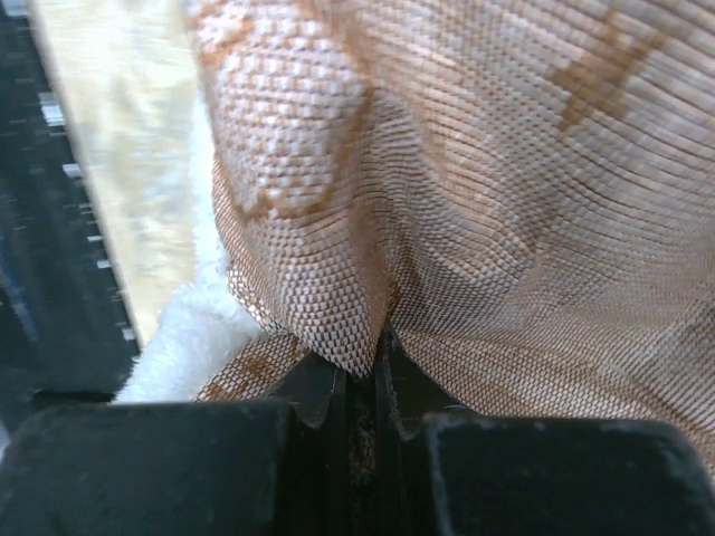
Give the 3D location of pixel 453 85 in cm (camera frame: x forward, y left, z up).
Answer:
(9.9, -2.0, 4.3)

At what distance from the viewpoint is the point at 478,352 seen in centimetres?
13.6

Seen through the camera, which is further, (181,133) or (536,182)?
(181,133)

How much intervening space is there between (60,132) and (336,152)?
169 mm

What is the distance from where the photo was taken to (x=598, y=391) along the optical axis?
132 mm

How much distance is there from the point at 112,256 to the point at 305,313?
0.547 ft

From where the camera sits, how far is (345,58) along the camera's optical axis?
0.075m

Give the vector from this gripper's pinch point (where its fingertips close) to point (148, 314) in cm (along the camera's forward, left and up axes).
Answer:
(8.1, 11.4, -0.3)

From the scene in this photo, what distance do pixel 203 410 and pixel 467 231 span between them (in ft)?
0.308

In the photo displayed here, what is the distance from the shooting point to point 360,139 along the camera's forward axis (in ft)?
0.299

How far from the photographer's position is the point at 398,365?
99 mm

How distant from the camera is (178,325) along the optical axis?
5.24 inches

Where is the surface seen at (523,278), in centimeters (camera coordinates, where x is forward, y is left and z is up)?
(12.6, -4.5, -0.1)

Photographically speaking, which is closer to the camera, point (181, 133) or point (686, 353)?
point (686, 353)

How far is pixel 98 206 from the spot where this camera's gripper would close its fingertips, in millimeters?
145

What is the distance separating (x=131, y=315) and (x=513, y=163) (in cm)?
21.1

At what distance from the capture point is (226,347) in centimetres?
12.5

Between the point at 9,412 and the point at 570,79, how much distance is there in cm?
36.1

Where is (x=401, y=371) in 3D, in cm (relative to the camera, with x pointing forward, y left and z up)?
(9.6, -0.8, -2.1)

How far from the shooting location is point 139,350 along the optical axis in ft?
0.801

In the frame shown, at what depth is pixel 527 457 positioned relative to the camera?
31 mm

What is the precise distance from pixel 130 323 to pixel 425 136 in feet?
0.666

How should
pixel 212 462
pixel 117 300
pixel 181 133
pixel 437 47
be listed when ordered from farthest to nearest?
pixel 117 300
pixel 181 133
pixel 437 47
pixel 212 462

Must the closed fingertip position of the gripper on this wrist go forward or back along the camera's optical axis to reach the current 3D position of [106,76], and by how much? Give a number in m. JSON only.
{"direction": "forward", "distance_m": 0.025}

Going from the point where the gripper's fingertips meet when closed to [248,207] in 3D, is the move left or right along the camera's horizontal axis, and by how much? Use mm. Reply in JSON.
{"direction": "left", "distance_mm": 22}

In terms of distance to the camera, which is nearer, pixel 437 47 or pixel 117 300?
pixel 437 47

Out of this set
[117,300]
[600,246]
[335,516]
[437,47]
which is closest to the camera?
[335,516]
